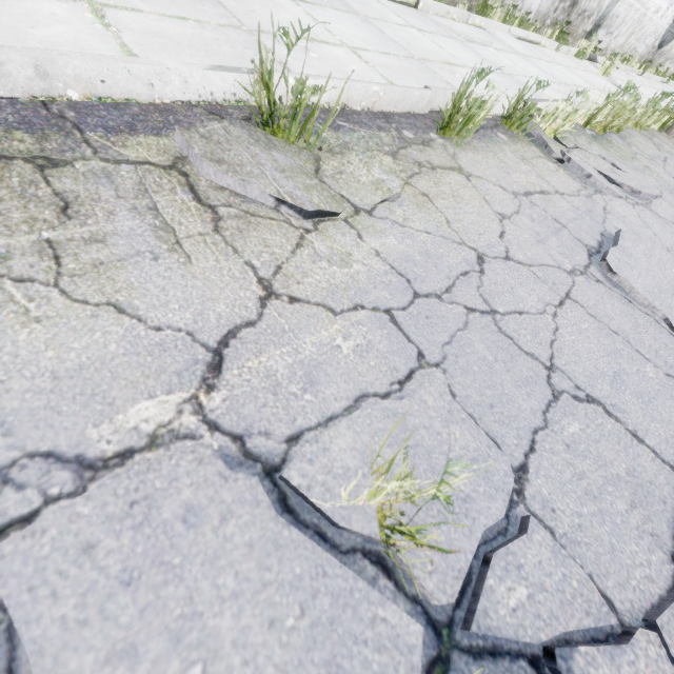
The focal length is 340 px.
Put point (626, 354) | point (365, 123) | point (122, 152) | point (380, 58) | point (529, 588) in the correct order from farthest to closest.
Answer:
point (380, 58) > point (365, 123) > point (626, 354) > point (122, 152) > point (529, 588)

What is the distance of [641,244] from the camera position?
233cm

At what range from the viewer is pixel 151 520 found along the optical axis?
0.68 metres

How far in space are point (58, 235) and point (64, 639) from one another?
3.32 ft

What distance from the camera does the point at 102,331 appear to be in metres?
0.90

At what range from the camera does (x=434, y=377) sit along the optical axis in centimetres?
112

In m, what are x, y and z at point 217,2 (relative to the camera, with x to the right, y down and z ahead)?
(-0.93, -2.59, 2.62)

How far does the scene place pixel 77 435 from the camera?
2.47 feet

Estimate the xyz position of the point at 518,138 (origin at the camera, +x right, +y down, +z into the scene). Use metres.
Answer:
(1.68, -1.83, 3.11)

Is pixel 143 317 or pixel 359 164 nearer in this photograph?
pixel 143 317

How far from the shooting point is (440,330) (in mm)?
1319

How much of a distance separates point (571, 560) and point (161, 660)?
3.26 feet

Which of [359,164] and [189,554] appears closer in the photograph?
[189,554]

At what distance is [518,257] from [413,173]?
79cm

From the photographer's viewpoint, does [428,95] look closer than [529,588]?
No

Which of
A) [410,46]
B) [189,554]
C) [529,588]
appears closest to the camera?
[189,554]

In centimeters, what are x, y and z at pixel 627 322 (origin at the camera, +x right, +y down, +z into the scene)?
(156, -8, 182)

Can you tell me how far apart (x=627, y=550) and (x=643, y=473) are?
0.35 meters

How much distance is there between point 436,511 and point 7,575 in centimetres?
87

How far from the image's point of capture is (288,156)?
1.64 meters

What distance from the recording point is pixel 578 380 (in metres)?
1.41

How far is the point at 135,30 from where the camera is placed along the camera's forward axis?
6.32 feet

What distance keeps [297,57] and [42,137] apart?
200cm
